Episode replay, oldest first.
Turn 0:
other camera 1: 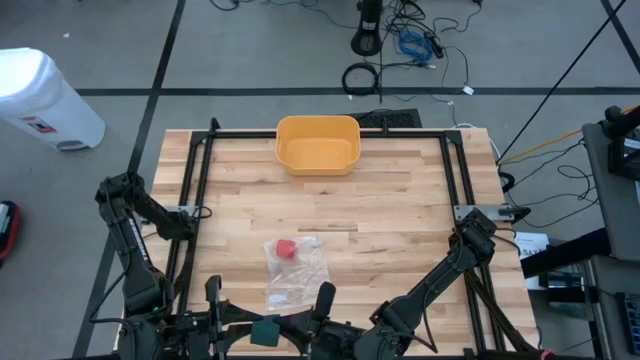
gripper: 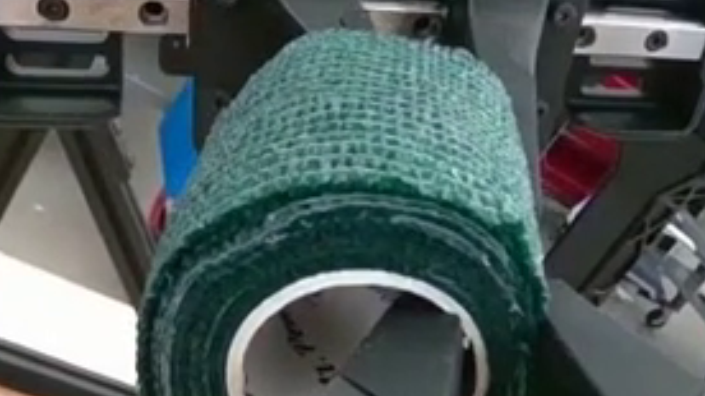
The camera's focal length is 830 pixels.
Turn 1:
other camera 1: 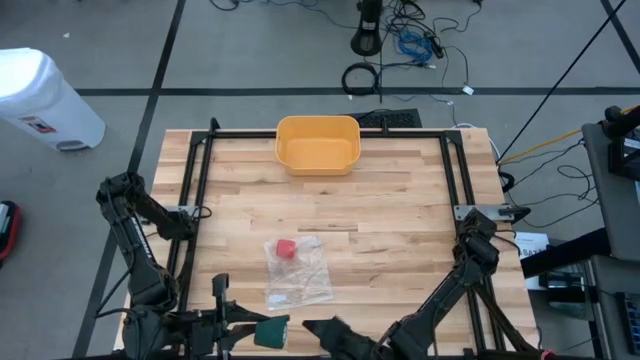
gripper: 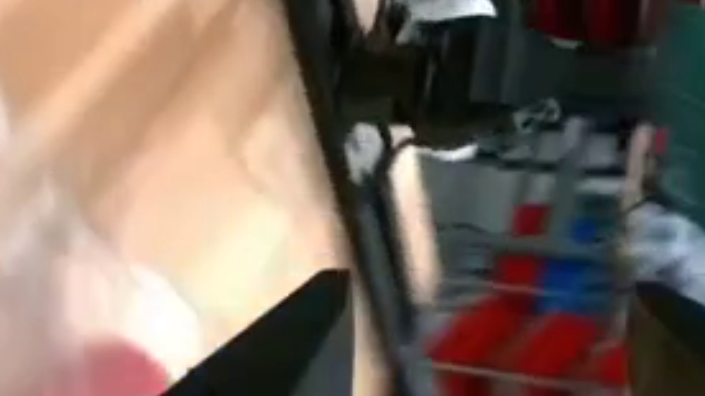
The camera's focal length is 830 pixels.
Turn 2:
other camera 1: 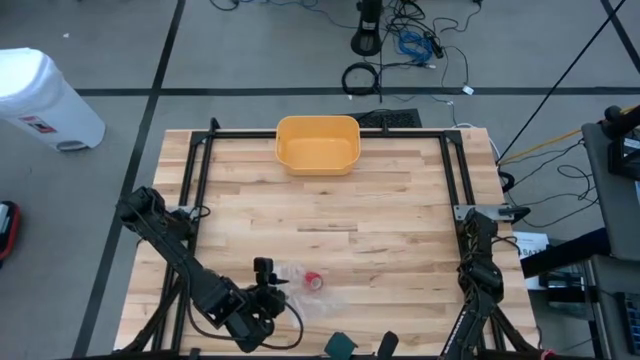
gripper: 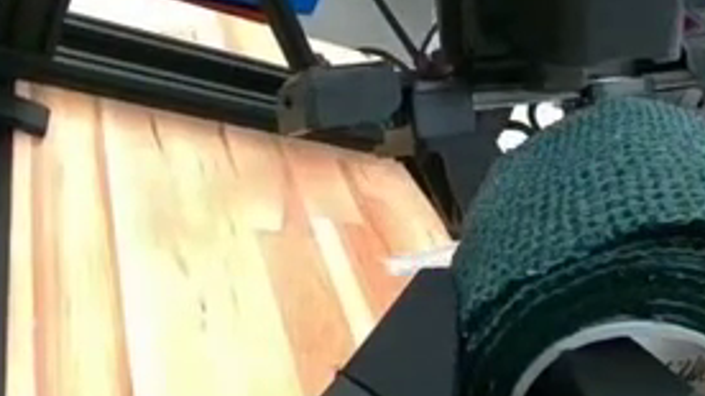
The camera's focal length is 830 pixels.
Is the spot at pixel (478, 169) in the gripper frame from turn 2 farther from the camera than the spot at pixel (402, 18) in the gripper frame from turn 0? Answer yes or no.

yes

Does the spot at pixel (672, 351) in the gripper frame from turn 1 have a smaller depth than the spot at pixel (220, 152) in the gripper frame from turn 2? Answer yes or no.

yes

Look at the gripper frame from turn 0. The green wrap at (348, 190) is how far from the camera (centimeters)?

8.2

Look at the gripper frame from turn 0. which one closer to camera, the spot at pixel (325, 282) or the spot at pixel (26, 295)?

spot at pixel (325, 282)

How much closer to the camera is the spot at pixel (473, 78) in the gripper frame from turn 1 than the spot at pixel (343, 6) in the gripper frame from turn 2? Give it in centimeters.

267.7

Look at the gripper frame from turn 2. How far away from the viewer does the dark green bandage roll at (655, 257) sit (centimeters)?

8.2

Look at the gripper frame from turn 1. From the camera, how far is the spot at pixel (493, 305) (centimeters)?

342.6

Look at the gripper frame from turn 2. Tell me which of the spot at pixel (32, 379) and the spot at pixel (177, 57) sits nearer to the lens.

spot at pixel (32, 379)

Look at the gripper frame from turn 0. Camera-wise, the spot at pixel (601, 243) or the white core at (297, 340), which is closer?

white core at (297, 340)

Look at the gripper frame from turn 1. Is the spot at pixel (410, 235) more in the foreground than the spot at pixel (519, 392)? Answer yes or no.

yes

